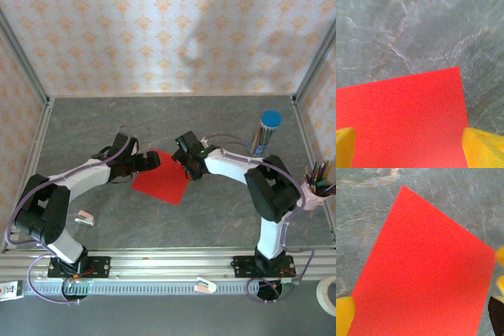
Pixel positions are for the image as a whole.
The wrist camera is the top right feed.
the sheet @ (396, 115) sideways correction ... Left by 1.2cm
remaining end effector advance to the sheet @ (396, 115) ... 3.7cm
